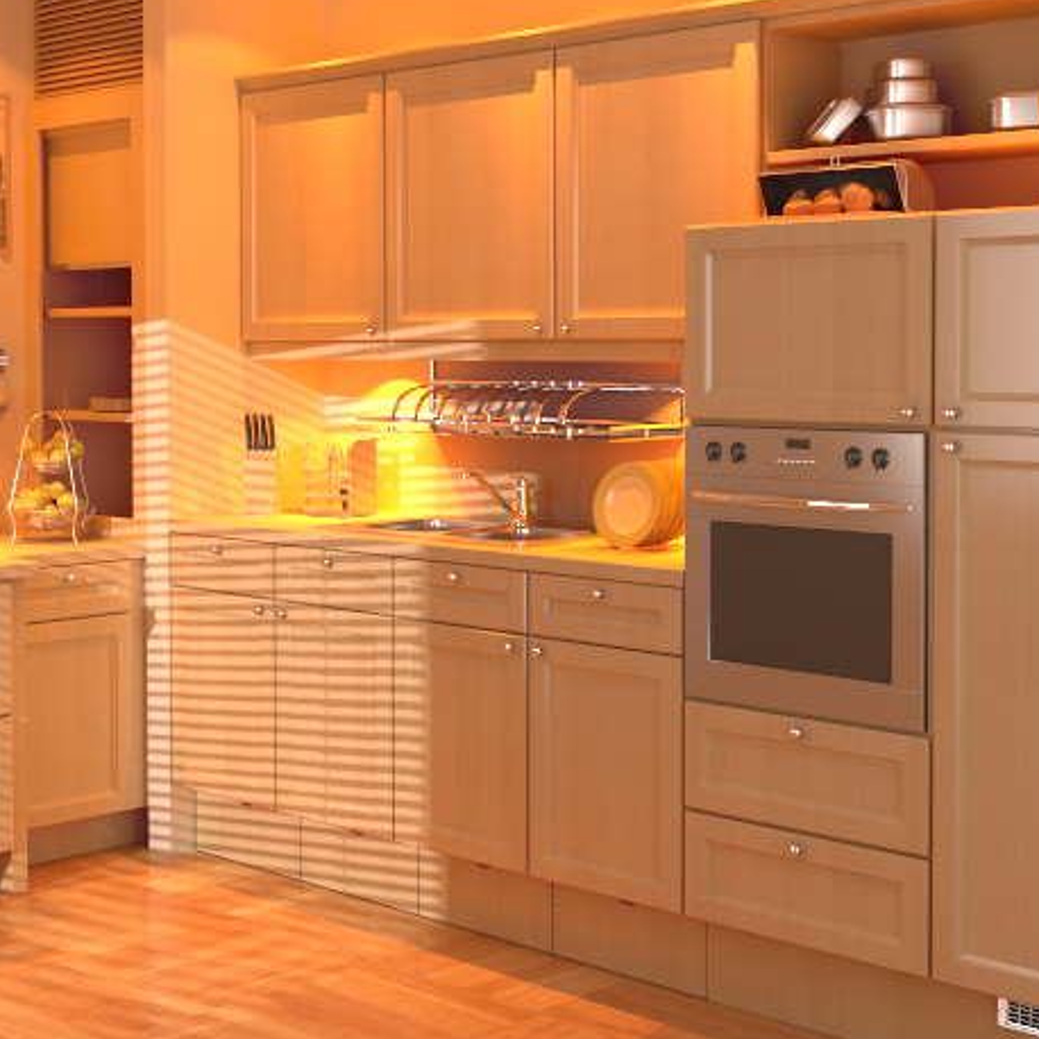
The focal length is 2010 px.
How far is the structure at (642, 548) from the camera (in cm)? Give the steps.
Endpoints: (608, 548), (685, 539)
True span ≈ 18.4 cm
Span in pixels = sqrt((685 - 608)^2 + (548 - 539)^2) = 78 px
Distance from the camera = focal length * true span / span in pixels = 2010 * 18.4 / 78 = 474.2 cm
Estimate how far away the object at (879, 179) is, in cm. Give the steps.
Endpoints: (758, 190), (931, 184)
True span ≈ 36.7 cm
Span in pixels = sqrt((931 - 758)^2 + (190 - 184)^2) = 173 px
Distance from the camera = focal length * true span / span in pixels = 2010 * 36.7 / 173 = 426.4 cm
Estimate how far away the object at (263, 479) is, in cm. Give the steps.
Endpoints: (259, 449), (262, 517)
True span ≈ 19.2 cm
Span in pixels = sqrt((262 - 259)^2 + (517 - 449)^2) = 68 px
Distance from the camera = focal length * true span / span in pixels = 2010 * 19.2 / 68 = 567.5 cm
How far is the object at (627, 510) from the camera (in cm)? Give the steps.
Endpoints: (626, 462), (626, 547)
True span ≈ 20.3 cm
Span in pixels = 547 - 462 = 85 px
Distance from the camera = focal length * true span / span in pixels = 2010 * 20.3 / 85 = 480.0 cm
